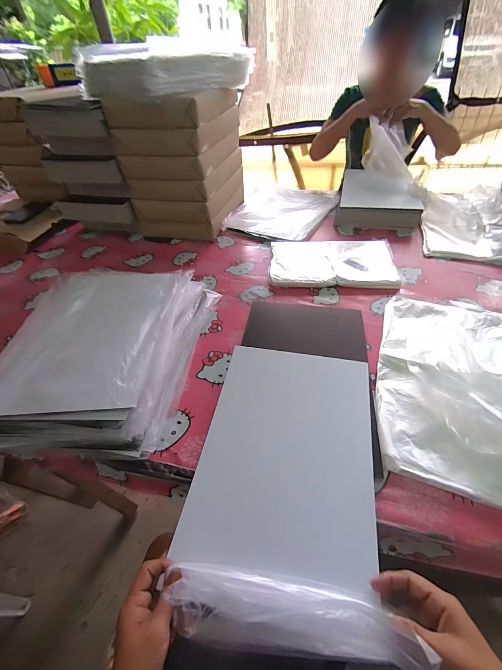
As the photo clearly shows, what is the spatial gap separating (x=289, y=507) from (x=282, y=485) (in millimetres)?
31

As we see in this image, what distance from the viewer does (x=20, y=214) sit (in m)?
1.043

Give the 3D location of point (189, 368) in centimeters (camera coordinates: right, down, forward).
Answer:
(-12.2, 6.7, 59.7)

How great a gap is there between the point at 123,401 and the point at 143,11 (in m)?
2.442

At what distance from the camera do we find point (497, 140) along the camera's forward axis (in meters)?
1.507

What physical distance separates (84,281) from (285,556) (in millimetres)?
688

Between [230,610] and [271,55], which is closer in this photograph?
[230,610]

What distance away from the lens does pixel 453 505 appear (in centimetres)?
40.3

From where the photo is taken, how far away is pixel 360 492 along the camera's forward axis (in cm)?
41.3

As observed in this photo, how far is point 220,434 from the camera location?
488 mm

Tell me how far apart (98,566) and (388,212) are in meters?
1.604

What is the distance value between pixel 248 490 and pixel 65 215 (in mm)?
1129

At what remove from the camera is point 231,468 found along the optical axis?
1.515 ft

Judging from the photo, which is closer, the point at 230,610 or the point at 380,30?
the point at 230,610

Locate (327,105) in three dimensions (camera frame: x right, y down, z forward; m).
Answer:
(0.406, -1.219, 1.593)

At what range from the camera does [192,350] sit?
0.633 metres

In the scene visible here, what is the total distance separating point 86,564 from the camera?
1.086 meters

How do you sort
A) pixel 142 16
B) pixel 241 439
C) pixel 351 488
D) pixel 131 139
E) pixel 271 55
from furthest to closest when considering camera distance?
pixel 142 16 > pixel 271 55 > pixel 131 139 > pixel 241 439 > pixel 351 488

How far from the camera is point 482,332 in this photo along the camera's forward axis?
623mm

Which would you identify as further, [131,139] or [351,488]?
[131,139]

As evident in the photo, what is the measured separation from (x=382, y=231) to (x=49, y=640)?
1701 millimetres

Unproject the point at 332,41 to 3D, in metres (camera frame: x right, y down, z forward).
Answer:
(0.397, -1.427, 1.459)

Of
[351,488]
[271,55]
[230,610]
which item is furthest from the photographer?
[271,55]
